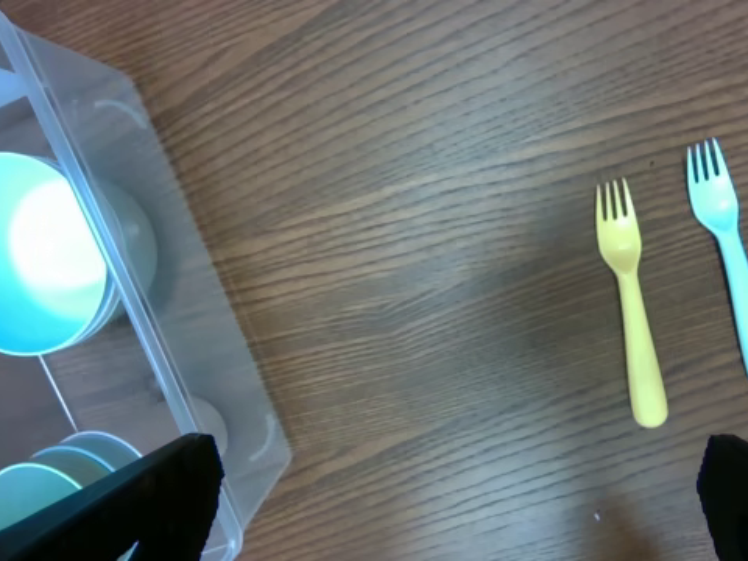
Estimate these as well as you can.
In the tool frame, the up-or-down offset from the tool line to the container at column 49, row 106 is 4.6 cm up.
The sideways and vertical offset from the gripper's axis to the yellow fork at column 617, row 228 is 10.0 cm to the right and 2.9 cm down.
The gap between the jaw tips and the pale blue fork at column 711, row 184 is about 27.0 cm.
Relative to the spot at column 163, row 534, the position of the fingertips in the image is higher.
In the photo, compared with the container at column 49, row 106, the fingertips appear lower.
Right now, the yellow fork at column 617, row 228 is 24.6 cm from the gripper tips.
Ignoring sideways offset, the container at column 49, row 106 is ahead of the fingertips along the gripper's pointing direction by 18.4 cm.
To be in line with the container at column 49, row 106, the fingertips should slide 19.8 cm to the left.
